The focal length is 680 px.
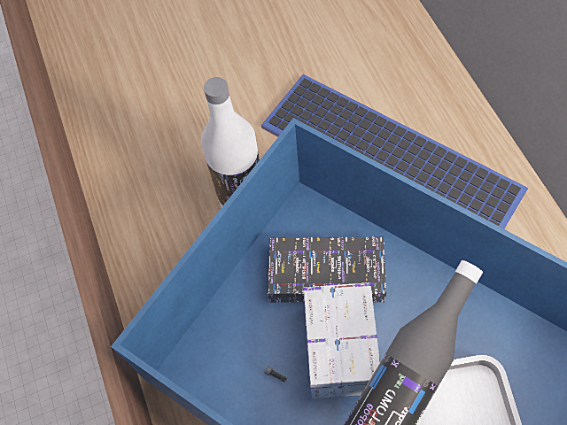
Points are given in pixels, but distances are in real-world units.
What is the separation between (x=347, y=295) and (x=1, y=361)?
1.06 meters

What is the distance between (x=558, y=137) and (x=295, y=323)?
936 mm

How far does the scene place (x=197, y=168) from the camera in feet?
3.75

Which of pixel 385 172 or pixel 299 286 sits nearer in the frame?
pixel 385 172

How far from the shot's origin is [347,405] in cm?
94.5

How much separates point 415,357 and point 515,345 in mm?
236

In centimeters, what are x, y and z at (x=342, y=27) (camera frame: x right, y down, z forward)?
(11.0, -34.6, 126.6)

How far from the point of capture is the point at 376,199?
100.2 centimetres

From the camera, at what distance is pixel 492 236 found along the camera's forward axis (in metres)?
0.89

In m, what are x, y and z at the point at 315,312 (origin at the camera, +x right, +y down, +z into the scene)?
(0.044, 0.137, 0.922)

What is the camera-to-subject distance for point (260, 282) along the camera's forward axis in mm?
1037

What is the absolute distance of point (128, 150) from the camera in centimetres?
116.7

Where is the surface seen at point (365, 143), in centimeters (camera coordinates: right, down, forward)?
(13.7, -11.4, 112.5)

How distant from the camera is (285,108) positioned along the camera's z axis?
1168 millimetres

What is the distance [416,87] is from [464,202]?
0.815 ft

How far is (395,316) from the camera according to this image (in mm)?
1000

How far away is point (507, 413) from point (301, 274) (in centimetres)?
34.5

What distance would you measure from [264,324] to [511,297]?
0.37m

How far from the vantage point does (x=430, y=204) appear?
920mm
